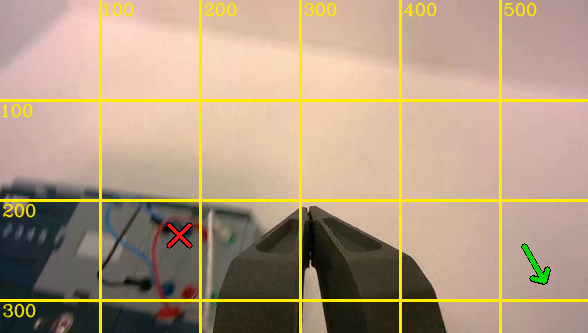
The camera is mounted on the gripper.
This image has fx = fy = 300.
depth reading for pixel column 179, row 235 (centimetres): 31.3
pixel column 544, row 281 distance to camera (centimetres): 29.6
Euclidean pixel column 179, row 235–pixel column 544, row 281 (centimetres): 37.8
